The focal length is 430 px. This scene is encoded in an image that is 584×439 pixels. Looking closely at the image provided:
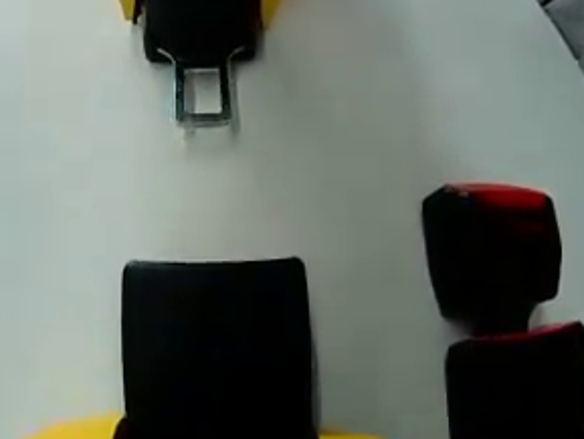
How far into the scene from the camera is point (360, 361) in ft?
0.442

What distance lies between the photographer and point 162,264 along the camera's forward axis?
0.113 meters

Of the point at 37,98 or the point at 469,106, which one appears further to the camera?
the point at 469,106

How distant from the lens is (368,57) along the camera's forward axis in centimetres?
19.0

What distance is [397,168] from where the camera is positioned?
0.548ft

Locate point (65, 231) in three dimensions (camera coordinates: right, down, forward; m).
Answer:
(-0.076, 0.004, 0.131)

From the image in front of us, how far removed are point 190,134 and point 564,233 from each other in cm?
17.5

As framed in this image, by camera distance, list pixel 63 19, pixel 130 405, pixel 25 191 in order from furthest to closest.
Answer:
1. pixel 63 19
2. pixel 25 191
3. pixel 130 405

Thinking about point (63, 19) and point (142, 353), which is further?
point (63, 19)

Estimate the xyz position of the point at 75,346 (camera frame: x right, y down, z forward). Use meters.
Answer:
(-0.066, 0.040, 0.117)

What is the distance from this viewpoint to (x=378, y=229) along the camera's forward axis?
0.155 metres

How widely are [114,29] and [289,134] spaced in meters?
0.096

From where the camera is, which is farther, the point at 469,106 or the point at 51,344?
the point at 469,106

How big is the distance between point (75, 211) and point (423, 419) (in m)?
0.140

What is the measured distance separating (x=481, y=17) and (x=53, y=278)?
0.269 m

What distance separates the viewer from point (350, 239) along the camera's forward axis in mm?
151

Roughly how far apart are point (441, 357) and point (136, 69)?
163mm

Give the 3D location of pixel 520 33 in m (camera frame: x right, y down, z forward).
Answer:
(0.155, -0.118, 0.233)

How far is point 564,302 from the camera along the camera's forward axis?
0.161 m

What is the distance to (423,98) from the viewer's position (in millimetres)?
186

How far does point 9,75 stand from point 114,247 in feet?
0.328

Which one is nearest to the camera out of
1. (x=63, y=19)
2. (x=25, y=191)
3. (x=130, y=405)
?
(x=130, y=405)

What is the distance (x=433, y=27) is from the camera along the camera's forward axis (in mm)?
212
